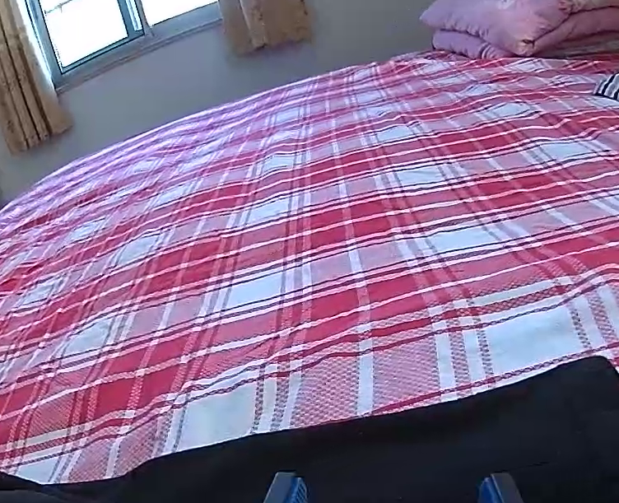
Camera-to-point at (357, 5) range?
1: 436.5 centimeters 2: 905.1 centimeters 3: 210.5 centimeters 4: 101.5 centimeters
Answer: 3
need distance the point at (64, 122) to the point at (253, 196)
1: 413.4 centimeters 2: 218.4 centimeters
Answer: 2
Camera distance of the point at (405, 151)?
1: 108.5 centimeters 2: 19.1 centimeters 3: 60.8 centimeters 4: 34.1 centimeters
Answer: 3
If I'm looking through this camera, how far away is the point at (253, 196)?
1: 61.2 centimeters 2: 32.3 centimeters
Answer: 1
